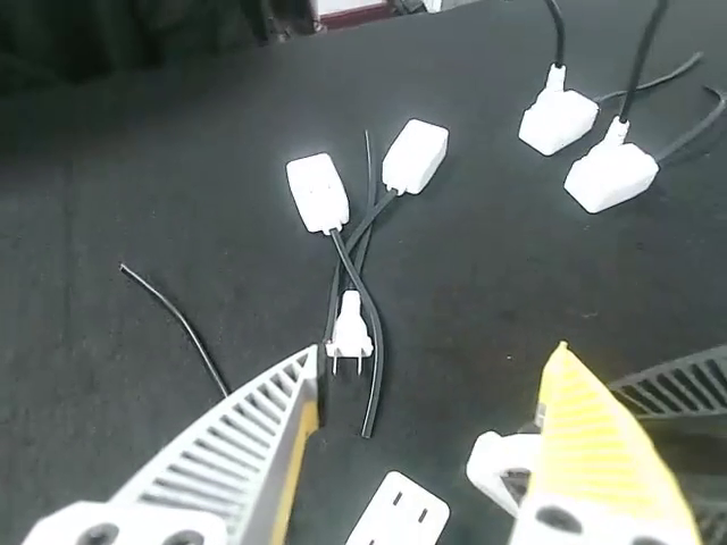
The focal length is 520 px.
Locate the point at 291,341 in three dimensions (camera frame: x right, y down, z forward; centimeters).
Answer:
(-3.1, 3.8, 27.2)

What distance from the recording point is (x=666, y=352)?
0.861 ft

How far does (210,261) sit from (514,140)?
212 millimetres

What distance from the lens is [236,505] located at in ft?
0.266

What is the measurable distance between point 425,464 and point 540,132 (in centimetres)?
22.3

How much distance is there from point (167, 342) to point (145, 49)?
271 mm

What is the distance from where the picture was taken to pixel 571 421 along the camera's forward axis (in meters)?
0.096

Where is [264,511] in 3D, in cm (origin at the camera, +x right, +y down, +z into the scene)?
(-1.4, 4.0, 8.6)

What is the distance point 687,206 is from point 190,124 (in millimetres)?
326

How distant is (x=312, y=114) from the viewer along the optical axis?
0.366m

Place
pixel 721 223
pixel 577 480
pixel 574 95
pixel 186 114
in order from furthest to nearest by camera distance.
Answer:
1. pixel 186 114
2. pixel 574 95
3. pixel 721 223
4. pixel 577 480

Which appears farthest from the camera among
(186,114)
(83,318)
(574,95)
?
(186,114)

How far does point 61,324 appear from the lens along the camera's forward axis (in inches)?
11.07

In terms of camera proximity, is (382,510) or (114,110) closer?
(382,510)

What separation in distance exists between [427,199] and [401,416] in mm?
137

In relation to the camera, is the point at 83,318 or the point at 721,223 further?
the point at 721,223

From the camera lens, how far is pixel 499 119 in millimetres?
357

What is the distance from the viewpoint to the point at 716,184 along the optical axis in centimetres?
32.0

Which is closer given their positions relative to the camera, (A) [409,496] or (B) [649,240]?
(A) [409,496]

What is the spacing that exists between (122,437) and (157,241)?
115mm

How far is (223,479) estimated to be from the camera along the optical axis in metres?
0.086

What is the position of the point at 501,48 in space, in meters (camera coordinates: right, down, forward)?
(0.116, -0.169, 0.399)

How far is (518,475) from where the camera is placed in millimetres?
137
